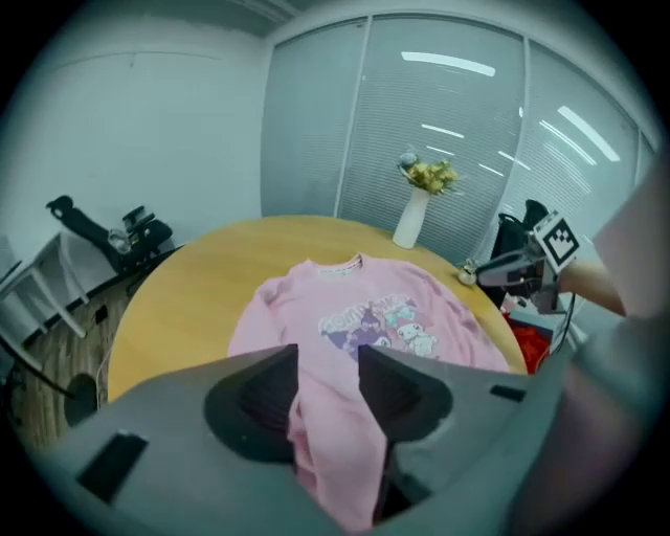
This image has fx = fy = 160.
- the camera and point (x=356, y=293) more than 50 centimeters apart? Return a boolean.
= false
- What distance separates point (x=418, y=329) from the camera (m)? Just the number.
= 0.265
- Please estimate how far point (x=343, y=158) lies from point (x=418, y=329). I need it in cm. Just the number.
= 125.6
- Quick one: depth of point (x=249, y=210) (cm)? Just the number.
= 178.6
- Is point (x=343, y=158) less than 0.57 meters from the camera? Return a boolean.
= false
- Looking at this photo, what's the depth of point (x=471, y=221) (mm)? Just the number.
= 790
